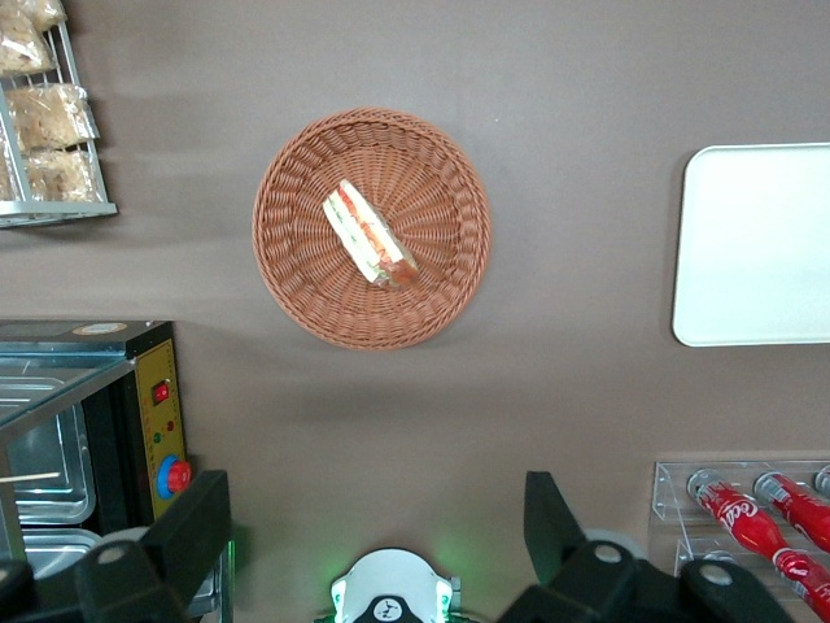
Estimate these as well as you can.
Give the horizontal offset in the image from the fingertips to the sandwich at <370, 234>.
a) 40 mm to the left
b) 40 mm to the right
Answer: a) 40 mm to the left
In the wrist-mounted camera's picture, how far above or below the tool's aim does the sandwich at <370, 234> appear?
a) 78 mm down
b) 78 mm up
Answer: b) 78 mm up
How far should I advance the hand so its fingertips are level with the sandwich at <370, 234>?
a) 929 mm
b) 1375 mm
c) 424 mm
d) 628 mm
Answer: c) 424 mm
